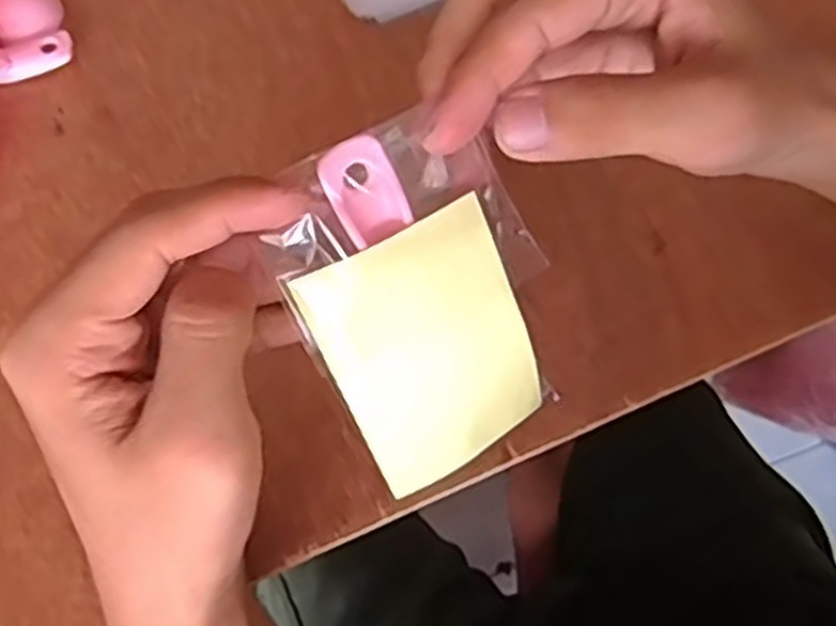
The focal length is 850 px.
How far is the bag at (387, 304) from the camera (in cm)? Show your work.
Opposite edges: (341, 141), (497, 443)
Actual span ≈ 10.2 cm
Apparent span = √((497 - 341)² + (443 - 141)²) = 340 px
Distance from the camera = focal length · actual span / apparent span = 850 · 10.2 / 340 = 25.5 cm
